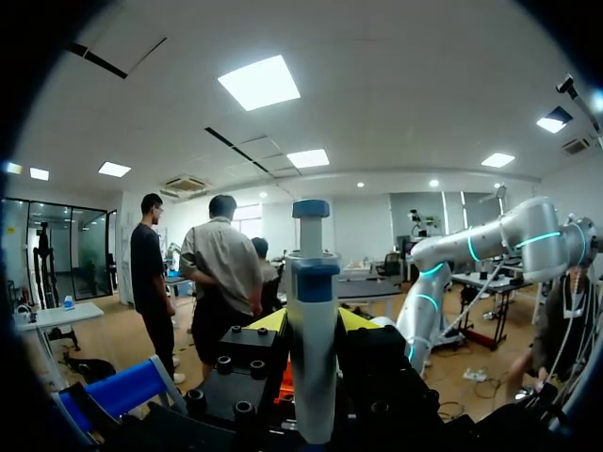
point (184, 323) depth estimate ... 100.7 inches
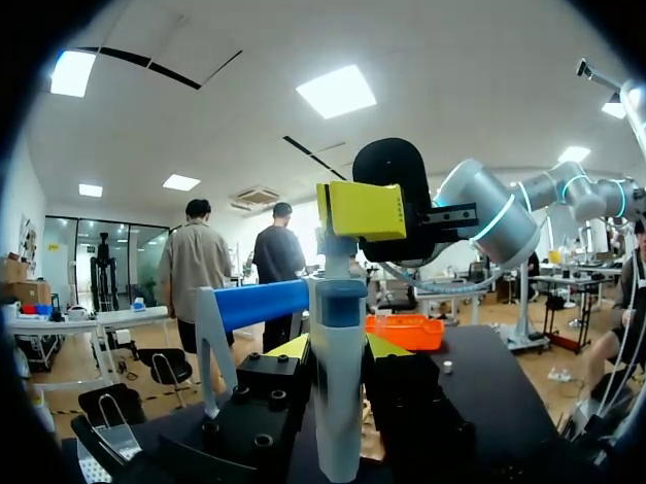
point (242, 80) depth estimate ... 57.4 inches
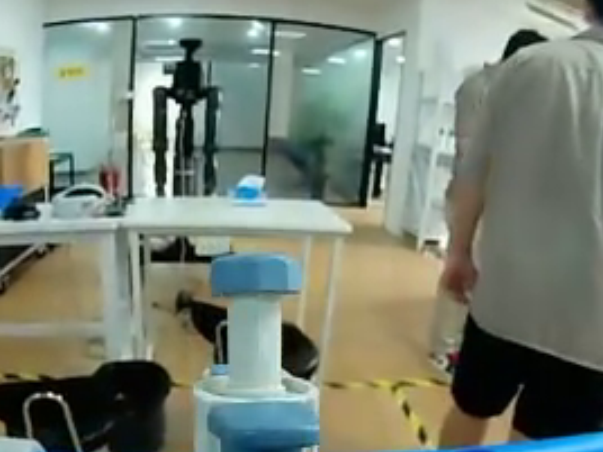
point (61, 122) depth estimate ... 202.5 inches
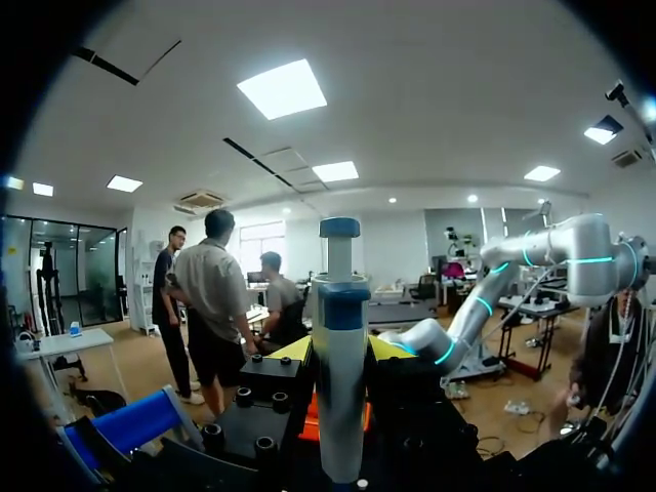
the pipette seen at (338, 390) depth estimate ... 3.5 inches
